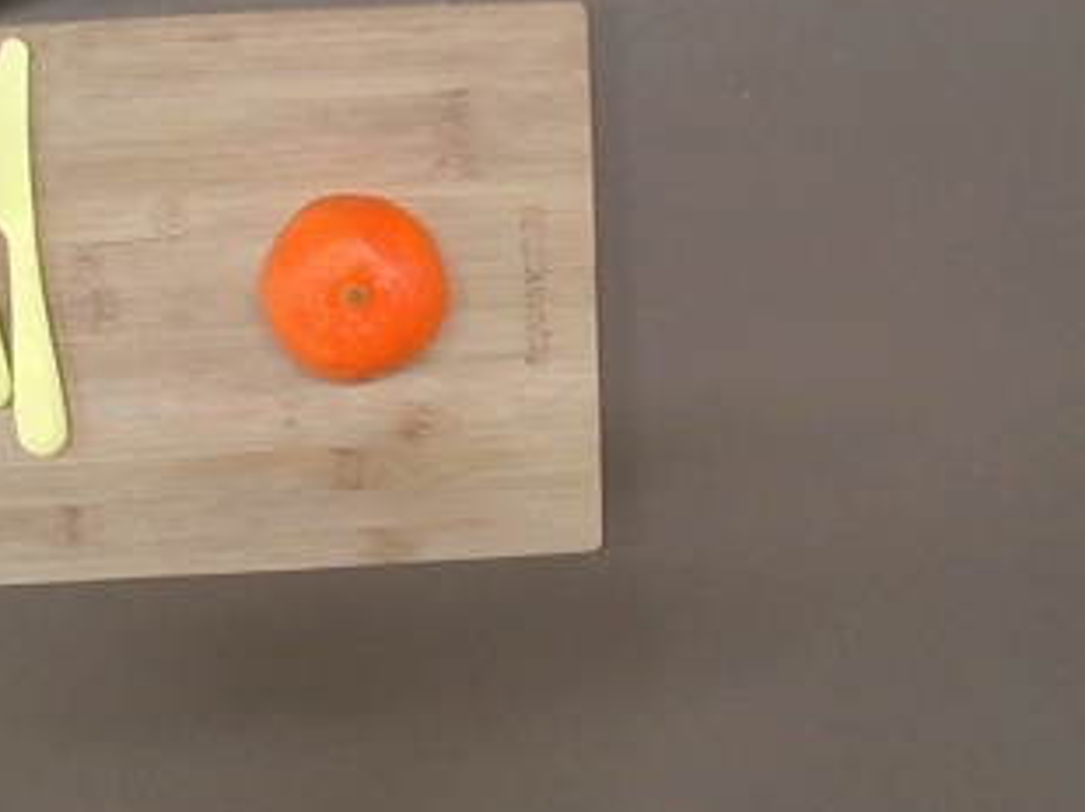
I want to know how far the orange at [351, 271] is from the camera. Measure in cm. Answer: About 52.1 centimetres from the camera.
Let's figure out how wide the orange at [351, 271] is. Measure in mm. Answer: My estimate is 73 millimetres.
